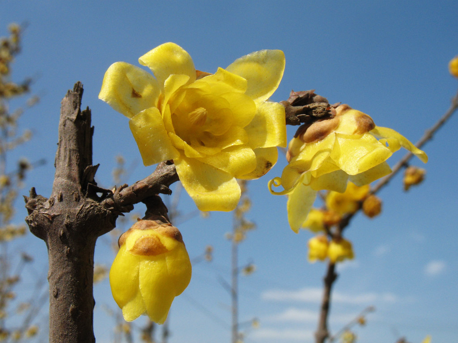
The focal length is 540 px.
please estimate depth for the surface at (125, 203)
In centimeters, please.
7.7 cm
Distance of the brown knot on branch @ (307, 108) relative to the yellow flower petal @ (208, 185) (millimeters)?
21 mm
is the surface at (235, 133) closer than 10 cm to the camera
yep
